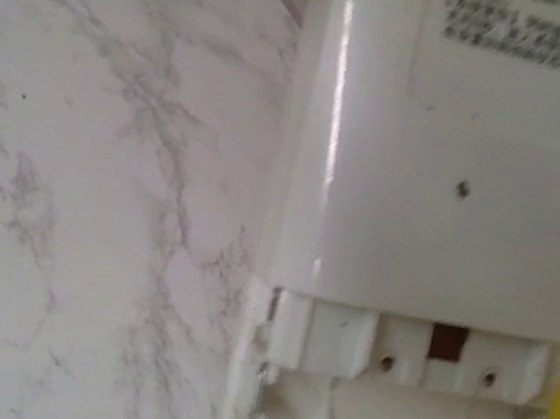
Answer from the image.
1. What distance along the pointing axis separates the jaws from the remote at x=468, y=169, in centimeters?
0.6cm.
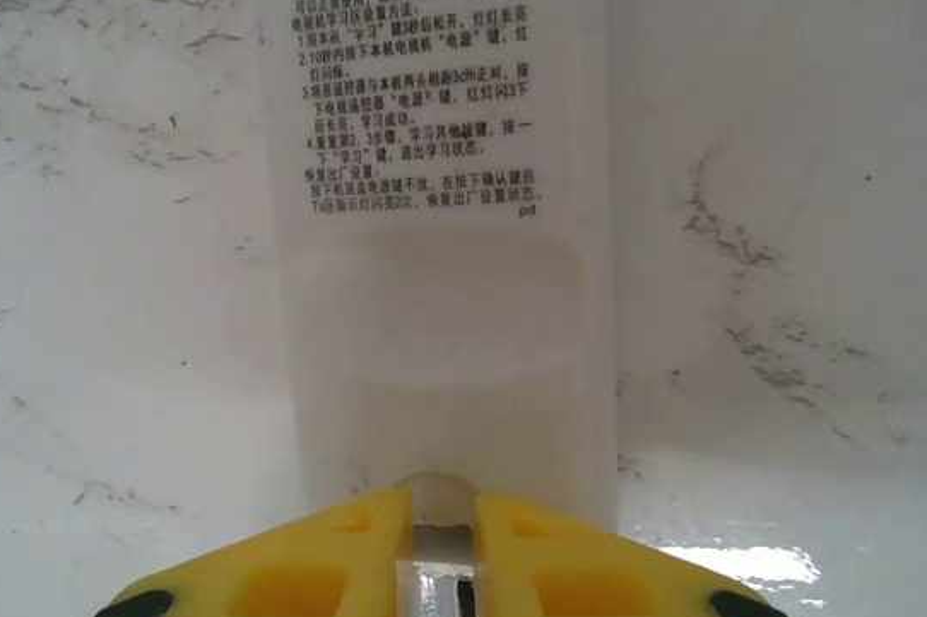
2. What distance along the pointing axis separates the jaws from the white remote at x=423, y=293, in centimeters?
1.1cm.
